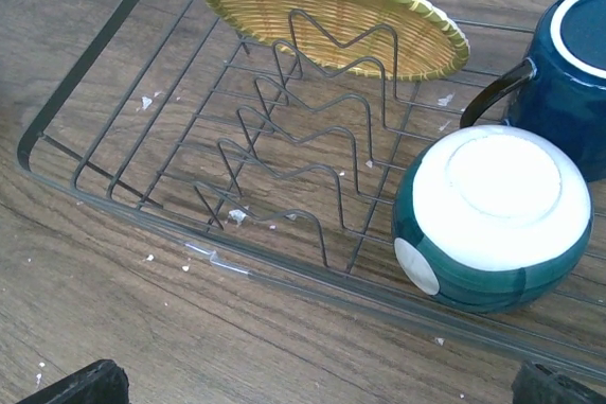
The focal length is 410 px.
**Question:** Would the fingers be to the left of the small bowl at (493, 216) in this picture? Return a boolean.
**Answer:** true

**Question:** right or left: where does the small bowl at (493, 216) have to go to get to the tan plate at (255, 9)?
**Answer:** left

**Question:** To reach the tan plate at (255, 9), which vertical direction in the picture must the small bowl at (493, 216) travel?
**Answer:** up

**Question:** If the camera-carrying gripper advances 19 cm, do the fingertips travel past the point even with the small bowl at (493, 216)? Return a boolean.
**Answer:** true

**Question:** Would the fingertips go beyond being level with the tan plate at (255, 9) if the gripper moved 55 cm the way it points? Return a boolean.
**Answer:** true

